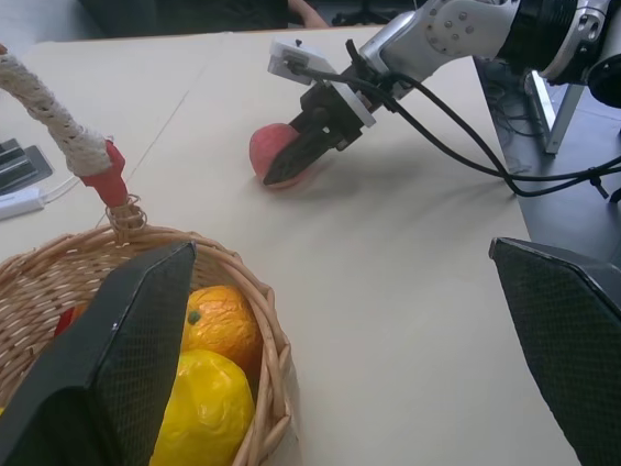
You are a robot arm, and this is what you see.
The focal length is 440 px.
**Question:** From the camera's viewpoint, is the spot at pixel (129, 369) closer in than the spot at pixel (443, 26)? Yes or no?
**Answer:** Yes

**Question:** What's the depth to the spot at pixel (67, 187)?
**Answer:** 18.3 in

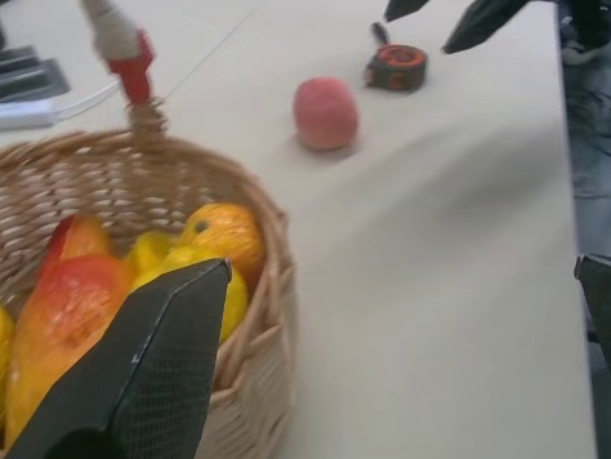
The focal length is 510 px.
**Question:** From the camera's viewpoint, is the spot at pixel (137, 112) closer in than the spot at pixel (177, 355)? Yes or no?
**Answer:** No

**Question:** What's the depth to the spot at pixel (379, 224)?
**Answer:** 14.9 in

